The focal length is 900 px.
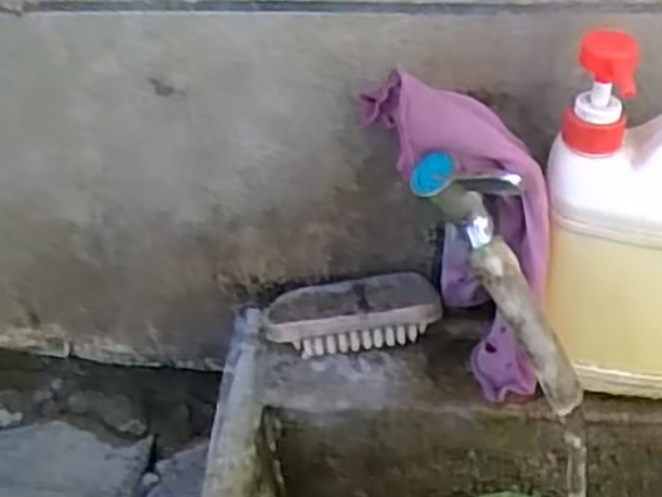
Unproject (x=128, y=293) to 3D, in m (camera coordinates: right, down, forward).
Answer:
(-0.162, 0.036, 0.726)

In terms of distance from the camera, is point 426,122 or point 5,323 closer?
point 426,122

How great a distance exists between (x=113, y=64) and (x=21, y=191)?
141 mm

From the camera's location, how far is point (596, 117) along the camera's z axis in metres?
0.48

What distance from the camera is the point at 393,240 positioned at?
2.122 ft

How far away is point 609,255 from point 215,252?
0.30 metres

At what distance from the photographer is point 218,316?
73.1cm

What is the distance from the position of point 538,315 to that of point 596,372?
0.12m

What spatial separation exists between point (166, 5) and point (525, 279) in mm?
254

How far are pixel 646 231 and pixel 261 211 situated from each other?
0.27 m

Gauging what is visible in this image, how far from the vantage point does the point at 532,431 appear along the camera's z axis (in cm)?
60.9

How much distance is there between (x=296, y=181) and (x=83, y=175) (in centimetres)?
14.3

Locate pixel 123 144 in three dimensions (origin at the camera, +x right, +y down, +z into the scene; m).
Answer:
(-0.134, -0.067, 0.590)

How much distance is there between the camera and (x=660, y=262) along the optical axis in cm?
49.6

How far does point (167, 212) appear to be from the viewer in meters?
0.64

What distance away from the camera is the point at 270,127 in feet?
1.89

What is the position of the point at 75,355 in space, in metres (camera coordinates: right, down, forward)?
(-0.221, 0.093, 0.788)

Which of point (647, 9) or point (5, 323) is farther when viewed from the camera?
point (5, 323)

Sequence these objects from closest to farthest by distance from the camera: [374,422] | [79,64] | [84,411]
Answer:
[79,64] < [374,422] < [84,411]

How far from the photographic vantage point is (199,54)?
0.54 m

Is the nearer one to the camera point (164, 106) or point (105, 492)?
point (164, 106)

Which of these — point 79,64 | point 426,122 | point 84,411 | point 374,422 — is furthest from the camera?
point 84,411

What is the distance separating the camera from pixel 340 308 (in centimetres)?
63.6
